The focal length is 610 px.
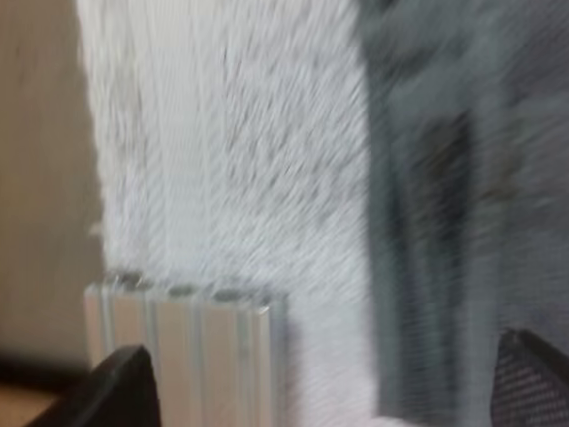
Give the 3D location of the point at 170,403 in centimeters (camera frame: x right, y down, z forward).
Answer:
(-3.8, 6.3, 20.1)

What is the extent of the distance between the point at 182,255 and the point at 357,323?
57 millimetres

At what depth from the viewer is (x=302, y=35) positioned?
153 millimetres

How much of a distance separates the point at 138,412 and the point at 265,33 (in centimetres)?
9.8

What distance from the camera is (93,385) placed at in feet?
0.305

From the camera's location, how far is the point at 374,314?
0.170 meters

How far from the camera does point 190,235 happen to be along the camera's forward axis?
0.599ft

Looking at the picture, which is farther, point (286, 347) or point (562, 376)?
point (286, 347)

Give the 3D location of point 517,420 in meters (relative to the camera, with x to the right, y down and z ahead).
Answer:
(0.033, 0.029, 0.085)

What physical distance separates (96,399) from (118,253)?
107 mm

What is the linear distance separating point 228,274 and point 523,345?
111 mm

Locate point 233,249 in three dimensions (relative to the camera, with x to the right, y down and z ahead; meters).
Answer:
(-0.015, 0.011, 0.179)

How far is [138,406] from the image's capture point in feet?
0.333

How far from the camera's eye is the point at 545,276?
152mm

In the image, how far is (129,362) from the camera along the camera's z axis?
0.098 meters

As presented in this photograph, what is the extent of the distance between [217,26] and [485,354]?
0.367 ft

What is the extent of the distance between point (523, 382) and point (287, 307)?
0.335 ft

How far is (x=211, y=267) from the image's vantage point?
0.183m

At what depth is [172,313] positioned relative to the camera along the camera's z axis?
0.190 m
